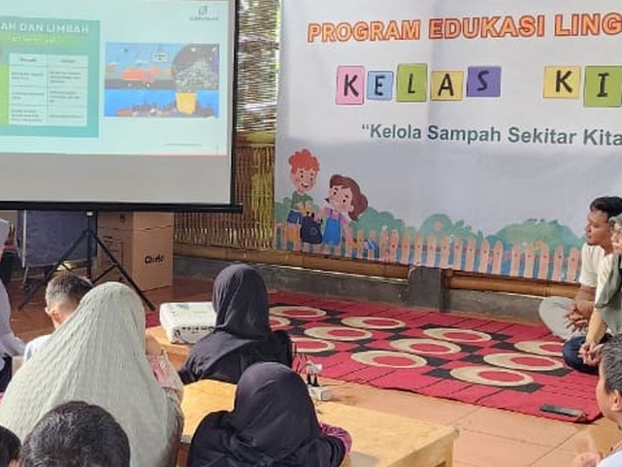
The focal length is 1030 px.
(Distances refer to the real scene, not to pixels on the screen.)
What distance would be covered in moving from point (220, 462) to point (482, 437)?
2.02m

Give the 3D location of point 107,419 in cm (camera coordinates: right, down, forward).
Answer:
(-31, 28, 159)

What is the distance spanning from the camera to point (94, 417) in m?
1.58

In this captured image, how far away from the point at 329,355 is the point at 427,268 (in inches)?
53.7

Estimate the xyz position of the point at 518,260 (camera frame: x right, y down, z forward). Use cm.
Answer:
(117, 15, 583)

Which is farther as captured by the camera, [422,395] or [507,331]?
[507,331]

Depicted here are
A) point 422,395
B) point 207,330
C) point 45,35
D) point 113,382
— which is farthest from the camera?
point 45,35

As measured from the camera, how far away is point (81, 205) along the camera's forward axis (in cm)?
562

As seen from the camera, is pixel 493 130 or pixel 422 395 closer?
pixel 422 395

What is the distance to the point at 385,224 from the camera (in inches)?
247

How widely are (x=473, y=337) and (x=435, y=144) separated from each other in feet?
3.97

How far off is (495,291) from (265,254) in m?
1.65

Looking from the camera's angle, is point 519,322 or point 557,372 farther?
point 519,322

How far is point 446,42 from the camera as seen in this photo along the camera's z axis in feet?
19.6

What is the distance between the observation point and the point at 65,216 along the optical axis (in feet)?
22.0

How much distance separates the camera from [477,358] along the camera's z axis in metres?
5.06

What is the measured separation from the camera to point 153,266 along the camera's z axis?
672cm

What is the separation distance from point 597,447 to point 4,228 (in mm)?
2415

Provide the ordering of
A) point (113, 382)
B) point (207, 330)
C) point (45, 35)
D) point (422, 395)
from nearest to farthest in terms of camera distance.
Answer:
point (113, 382) → point (207, 330) → point (422, 395) → point (45, 35)

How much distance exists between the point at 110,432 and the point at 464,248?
4.62 meters

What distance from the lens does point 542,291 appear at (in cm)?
590

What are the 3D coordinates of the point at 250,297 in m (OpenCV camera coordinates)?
(-0.18, 0.19, 3.01)

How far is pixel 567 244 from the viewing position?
5.67 meters
